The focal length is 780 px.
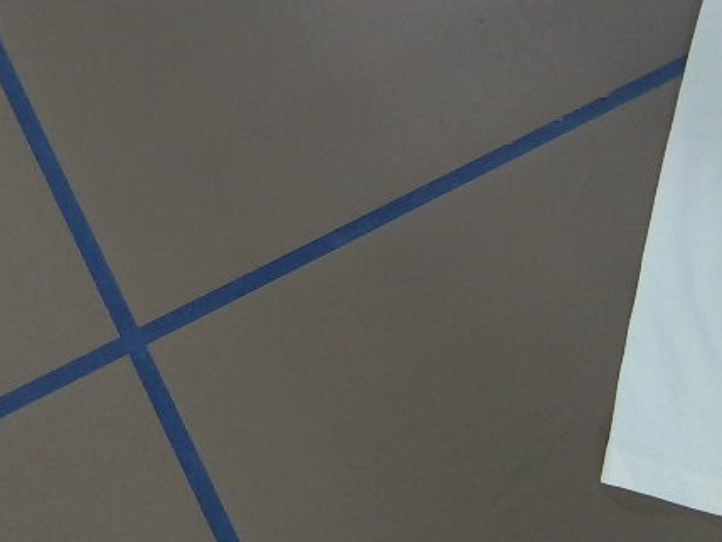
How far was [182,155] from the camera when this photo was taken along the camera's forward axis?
0.44m

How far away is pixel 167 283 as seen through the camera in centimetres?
42.2

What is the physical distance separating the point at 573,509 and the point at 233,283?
0.21m

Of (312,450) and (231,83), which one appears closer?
(312,450)

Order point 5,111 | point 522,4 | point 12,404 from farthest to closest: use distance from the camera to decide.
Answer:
point 522,4 > point 5,111 > point 12,404

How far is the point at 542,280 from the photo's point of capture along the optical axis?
432 mm

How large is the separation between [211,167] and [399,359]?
14.9cm

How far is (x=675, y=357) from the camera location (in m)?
0.42

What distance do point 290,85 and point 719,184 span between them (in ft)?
0.83

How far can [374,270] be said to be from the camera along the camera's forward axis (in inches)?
16.88

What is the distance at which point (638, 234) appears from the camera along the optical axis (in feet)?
1.45

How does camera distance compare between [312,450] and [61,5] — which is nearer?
[312,450]

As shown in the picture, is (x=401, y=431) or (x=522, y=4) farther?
(x=522, y=4)

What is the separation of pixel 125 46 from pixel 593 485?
0.35 meters

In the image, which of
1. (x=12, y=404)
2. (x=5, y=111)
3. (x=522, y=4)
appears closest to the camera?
(x=12, y=404)

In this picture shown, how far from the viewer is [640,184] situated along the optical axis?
44.8 centimetres

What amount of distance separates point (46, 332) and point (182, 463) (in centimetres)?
9.9

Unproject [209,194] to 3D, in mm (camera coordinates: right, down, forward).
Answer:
(-83, -42, 434)

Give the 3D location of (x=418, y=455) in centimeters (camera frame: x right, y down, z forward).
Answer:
(3.0, 9.6, 40.8)

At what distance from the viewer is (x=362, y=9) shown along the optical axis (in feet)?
1.52

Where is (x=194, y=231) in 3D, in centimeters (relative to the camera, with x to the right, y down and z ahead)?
(-9.1, -2.2, 42.9)

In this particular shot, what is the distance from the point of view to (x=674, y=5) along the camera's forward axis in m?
0.47

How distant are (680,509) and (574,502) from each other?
0.06 metres
